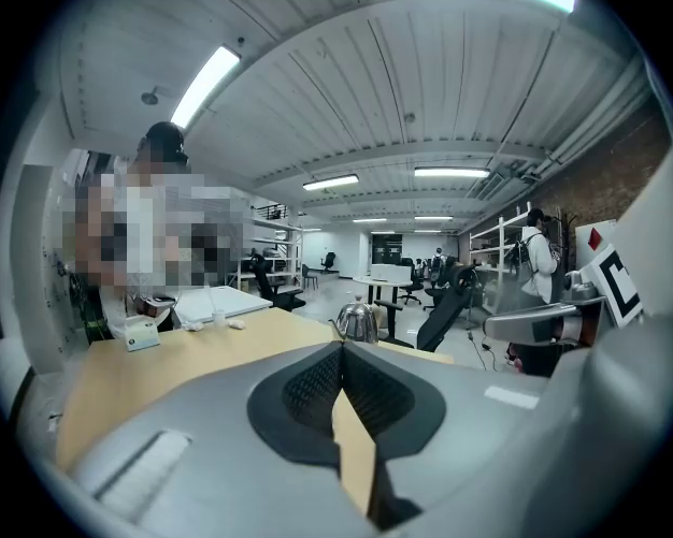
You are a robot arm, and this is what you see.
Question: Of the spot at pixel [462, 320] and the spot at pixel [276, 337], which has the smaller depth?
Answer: Weighing the spot at pixel [462, 320] against the spot at pixel [276, 337] for camera distance, the nearer is the spot at pixel [276, 337].

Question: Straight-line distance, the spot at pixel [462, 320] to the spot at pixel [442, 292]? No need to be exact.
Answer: In the real scene, the spot at pixel [462, 320] and the spot at pixel [442, 292] are separated by 0.7 m, point to point.

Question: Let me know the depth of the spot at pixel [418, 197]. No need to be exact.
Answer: The distance from the camera to the spot at pixel [418, 197] is 3.5 m.

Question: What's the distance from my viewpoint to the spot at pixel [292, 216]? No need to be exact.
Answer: From the viewpoint of this photo, the spot at pixel [292, 216] is 4.6 m away.

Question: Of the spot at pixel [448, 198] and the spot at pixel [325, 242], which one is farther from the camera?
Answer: Checking the spot at pixel [325, 242] against the spot at pixel [448, 198], the farther from the camera turns out to be the spot at pixel [325, 242].

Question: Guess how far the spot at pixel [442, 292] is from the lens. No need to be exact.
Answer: Looking through the camera, the spot at pixel [442, 292] is about 2.6 m away.

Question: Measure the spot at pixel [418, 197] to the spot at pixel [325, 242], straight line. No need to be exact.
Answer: The distance from the spot at pixel [418, 197] to the spot at pixel [325, 242] is 3.1 m.

